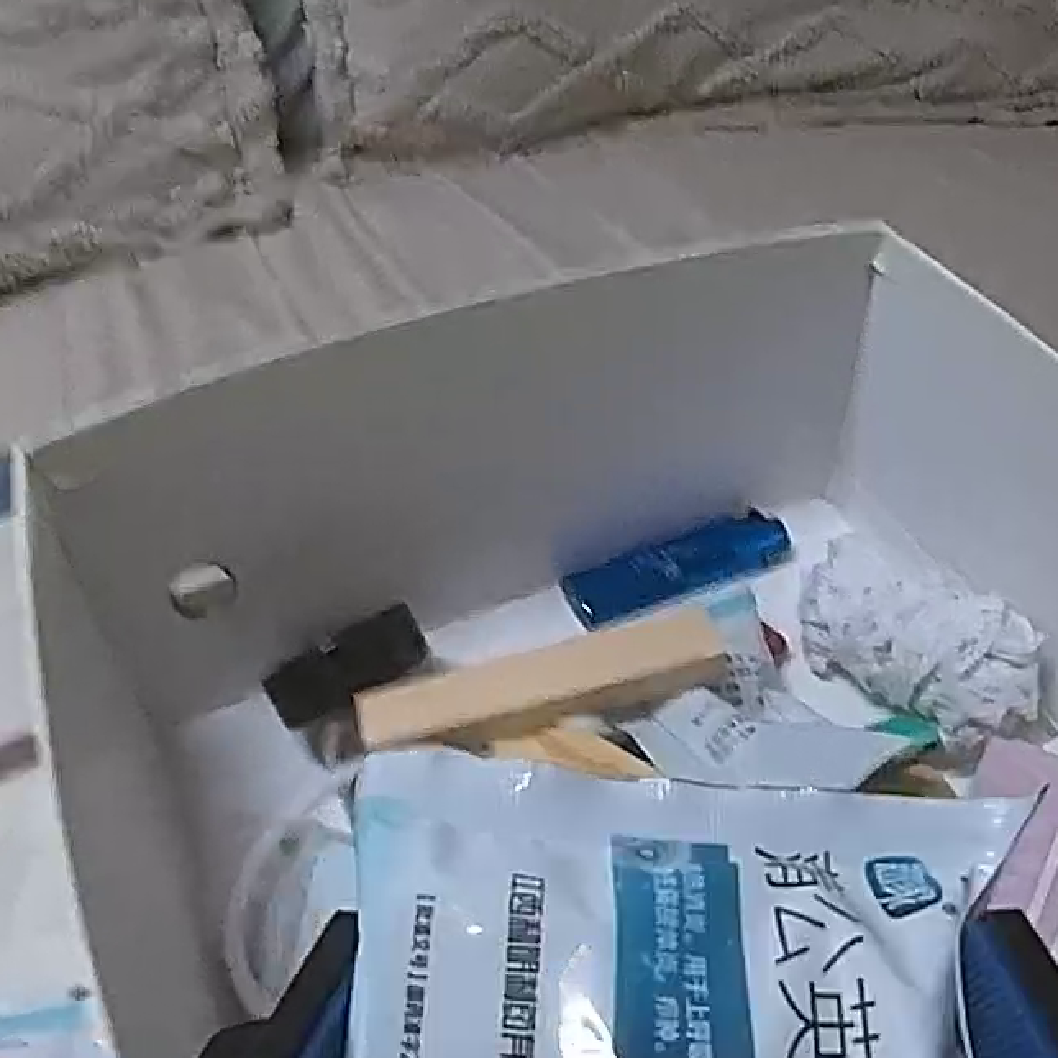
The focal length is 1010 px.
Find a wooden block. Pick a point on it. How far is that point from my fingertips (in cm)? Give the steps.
Where the fingertips would meet: pixel (667, 933), depth ≈ 13.1 cm
Wooden block: pixel (542, 686), depth ≈ 26.1 cm
Forward = object depth - fingertip depth = 26.1 - 13.1 = 13.0 cm
Right of the fingertips ≈ -3.3 cm
Down from the fingertips ≈ -3.1 cm
Straight-line distance = sqrt(forward^2 + right^2 + down^2) = sqrt(13.0^2 + (-3.3)^2 + (-3.1)^2) = 13.8 cm
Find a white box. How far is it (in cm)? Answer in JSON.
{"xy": [517, 366], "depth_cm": 26.8}
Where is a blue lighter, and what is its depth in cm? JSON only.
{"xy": [676, 566], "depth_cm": 33.6}
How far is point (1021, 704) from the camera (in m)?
0.281
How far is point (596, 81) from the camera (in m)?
0.593
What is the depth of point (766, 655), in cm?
29.6
